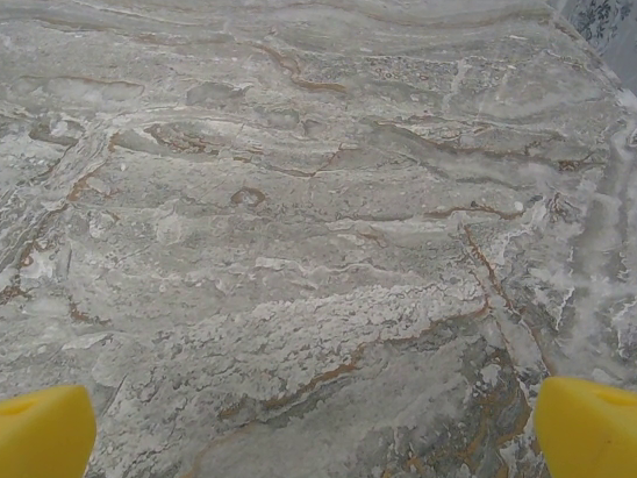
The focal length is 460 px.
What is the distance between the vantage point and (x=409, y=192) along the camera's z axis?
0.694 feet

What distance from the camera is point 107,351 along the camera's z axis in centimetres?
15.6

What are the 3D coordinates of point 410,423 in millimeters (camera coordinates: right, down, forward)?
(30, 60, 149)

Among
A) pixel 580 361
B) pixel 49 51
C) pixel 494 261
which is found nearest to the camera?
pixel 580 361

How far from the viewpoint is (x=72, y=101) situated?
0.233 m

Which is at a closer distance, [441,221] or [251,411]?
[251,411]

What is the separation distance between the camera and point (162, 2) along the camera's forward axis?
0.301 meters

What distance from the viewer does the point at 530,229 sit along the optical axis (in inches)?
8.00

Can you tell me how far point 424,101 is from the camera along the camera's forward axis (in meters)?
0.254

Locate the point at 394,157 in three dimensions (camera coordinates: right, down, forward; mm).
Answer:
(38, -40, 225)

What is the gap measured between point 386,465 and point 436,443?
0.059 feet

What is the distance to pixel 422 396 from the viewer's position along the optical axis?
0.155 meters

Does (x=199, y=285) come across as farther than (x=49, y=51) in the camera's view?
No

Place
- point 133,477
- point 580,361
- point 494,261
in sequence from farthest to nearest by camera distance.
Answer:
point 494,261 > point 580,361 > point 133,477

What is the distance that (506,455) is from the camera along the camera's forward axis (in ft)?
0.478

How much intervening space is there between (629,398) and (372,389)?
3.40 inches

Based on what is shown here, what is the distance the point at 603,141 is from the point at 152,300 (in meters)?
0.241

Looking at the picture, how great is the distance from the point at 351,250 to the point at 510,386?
0.077 meters

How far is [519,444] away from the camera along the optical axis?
0.148m

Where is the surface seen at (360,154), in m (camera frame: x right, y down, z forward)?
(0.021, -0.042, 0.225)

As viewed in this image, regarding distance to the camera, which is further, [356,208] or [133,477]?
[356,208]

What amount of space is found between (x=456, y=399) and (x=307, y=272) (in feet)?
0.232

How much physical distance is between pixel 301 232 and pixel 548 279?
0.340ft
